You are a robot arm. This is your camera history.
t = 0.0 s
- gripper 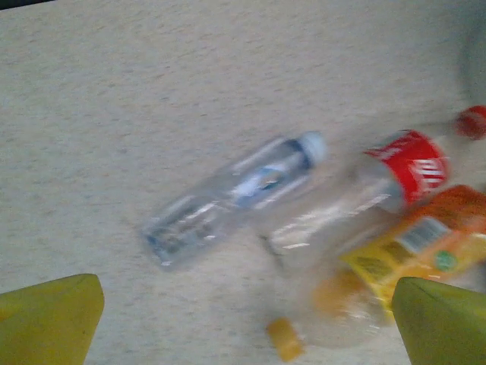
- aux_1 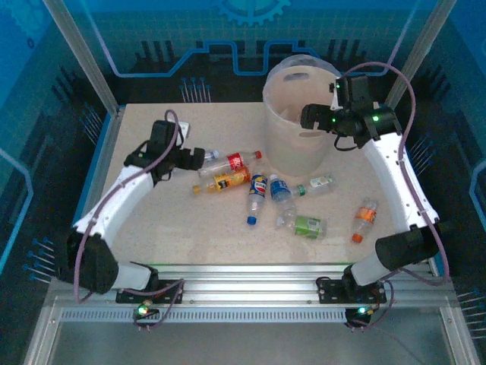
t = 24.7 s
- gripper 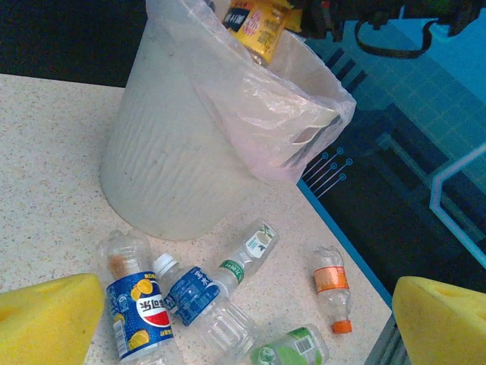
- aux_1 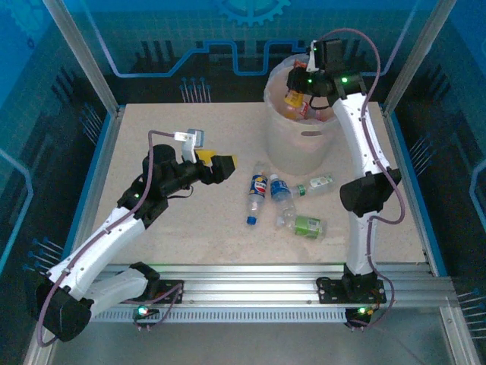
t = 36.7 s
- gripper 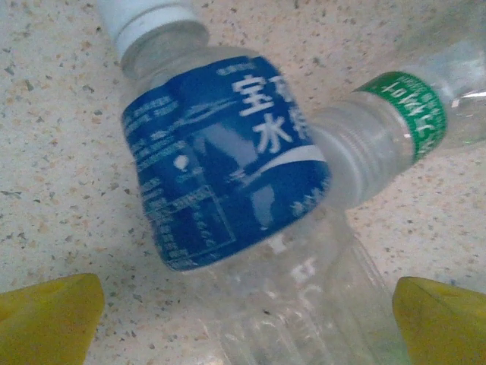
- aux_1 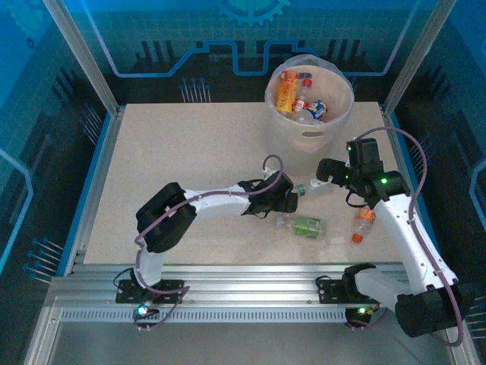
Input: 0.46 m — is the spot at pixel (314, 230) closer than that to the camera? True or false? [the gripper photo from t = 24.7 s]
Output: False.
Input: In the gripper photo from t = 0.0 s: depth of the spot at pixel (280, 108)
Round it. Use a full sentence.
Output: The estimated depth of the spot at pixel (280, 108) from the camera is 0.33 m.
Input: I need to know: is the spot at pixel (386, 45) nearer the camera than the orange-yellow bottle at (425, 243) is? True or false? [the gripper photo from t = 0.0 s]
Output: False.
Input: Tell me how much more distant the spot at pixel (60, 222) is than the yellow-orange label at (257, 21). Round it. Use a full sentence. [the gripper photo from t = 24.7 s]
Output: The difference in camera distance, the spot at pixel (60, 222) minus the yellow-orange label at (257, 21), is 0.09 m.
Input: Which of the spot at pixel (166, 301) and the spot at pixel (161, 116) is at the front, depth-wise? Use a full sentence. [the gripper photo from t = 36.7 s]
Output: Out of the spot at pixel (166, 301) and the spot at pixel (161, 116), closest to the camera is the spot at pixel (161, 116).
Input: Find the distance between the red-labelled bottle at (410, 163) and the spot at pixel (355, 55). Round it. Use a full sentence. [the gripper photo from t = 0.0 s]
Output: The Euclidean distance from the red-labelled bottle at (410, 163) to the spot at pixel (355, 55) measures 0.17 m.
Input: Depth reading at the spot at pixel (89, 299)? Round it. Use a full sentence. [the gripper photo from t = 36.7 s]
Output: Along the camera's viewing axis, the spot at pixel (89, 299) is 0.09 m out.
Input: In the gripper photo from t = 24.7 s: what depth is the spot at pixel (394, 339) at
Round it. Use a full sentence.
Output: Relative to the camera, the spot at pixel (394, 339) sits at a depth of 0.61 m.
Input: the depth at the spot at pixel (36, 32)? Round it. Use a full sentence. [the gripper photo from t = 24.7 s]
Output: The camera sees the spot at pixel (36, 32) at a depth of 0.46 m.
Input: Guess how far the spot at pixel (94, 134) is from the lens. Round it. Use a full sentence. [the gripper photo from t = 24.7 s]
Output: The spot at pixel (94, 134) appears at a camera distance of 0.50 m.
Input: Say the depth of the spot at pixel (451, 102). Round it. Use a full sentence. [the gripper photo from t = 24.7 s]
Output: The image puts the spot at pixel (451, 102) at a depth of 0.60 m.
